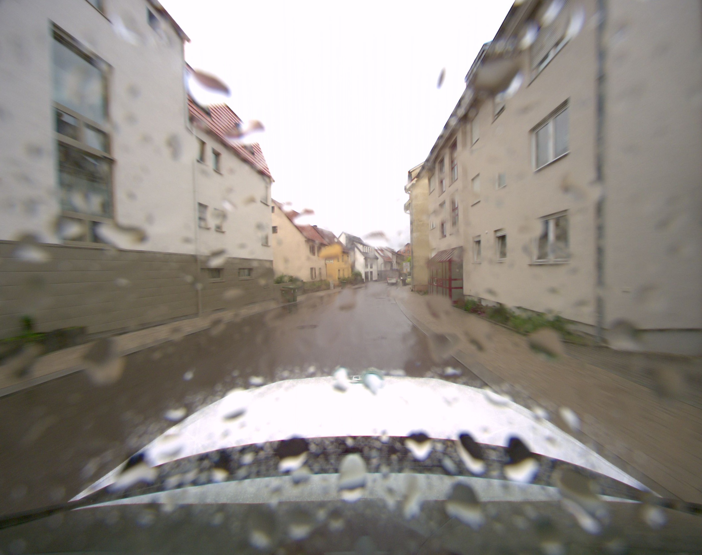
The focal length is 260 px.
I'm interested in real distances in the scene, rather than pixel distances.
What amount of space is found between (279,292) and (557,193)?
17810 millimetres

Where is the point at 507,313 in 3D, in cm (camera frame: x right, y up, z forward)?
(449, -110, 775)

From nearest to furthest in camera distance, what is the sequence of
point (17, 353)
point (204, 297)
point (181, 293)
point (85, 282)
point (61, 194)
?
1. point (17, 353)
2. point (61, 194)
3. point (85, 282)
4. point (181, 293)
5. point (204, 297)

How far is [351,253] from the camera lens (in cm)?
4793

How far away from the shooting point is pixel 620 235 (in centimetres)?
557

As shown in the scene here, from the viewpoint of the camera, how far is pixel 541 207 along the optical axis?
25.1 feet

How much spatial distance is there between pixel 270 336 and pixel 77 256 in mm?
5437

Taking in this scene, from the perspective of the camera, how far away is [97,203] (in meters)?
7.76

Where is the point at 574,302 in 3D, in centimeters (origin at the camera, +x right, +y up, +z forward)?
(541, -64, 649)

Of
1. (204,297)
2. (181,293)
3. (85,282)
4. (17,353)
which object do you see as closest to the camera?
(17,353)

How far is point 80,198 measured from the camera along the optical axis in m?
7.29

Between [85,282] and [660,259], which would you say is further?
[85,282]

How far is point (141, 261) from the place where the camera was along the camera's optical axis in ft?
28.4

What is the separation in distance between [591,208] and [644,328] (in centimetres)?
278

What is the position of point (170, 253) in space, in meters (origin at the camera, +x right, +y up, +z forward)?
(-6.99, 0.83, 9.90)

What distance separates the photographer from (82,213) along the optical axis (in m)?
7.14

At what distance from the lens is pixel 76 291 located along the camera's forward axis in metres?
6.84

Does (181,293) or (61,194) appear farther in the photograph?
(181,293)

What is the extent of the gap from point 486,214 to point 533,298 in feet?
14.5

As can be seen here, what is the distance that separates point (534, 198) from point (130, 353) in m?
11.3

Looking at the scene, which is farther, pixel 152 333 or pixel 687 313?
pixel 152 333

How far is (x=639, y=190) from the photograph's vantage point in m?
5.51

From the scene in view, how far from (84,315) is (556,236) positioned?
1306 centimetres
